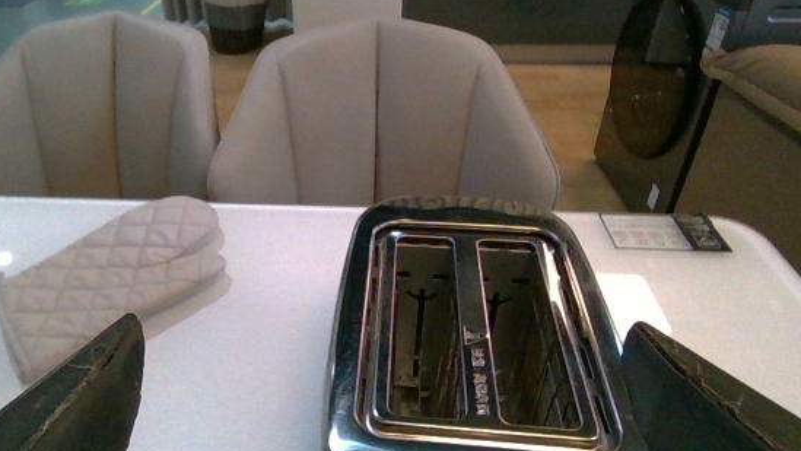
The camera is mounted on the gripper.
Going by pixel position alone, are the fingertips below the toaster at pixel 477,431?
No.
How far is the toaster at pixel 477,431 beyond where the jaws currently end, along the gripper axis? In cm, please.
10.1 cm in the pointing direction.
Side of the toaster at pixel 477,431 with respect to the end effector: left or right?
The toaster at pixel 477,431? right.
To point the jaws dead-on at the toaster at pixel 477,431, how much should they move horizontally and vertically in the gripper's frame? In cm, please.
Go 5.7 cm right and 14.9 cm down.
